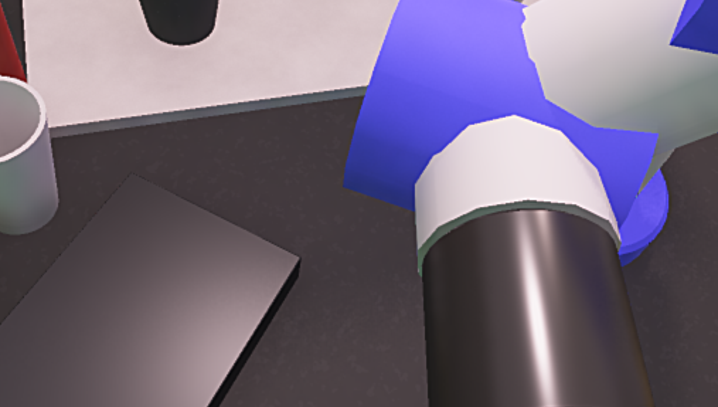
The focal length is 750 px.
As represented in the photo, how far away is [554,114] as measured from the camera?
0.895 feet

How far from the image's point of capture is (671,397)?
0.507 m

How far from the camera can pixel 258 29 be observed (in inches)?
24.38

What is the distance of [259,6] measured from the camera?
24.94 inches

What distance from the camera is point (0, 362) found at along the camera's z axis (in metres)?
0.434
